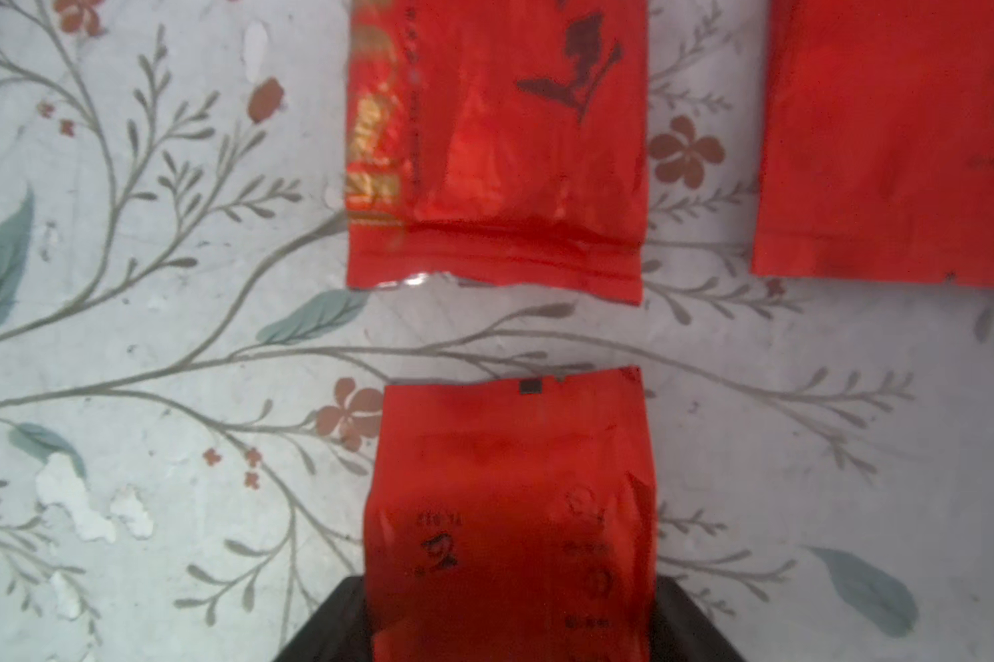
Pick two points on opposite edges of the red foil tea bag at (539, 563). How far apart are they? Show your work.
Real size ~ 5.2 cm
Edges: (365, 563), (654, 563)
Size in the image = 654 - 365 = 289 px
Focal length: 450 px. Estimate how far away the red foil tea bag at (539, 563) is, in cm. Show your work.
Distance from the camera = focal length * real size / size in the image = 450 * 5.2 / 289 = 8.1 cm
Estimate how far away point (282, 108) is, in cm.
9.8
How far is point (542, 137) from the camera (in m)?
0.075
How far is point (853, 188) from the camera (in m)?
0.084
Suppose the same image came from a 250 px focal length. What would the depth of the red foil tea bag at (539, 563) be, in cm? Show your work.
Distance from the camera = focal length * real size / size in the image = 250 * 5.2 / 289 = 4.5 cm
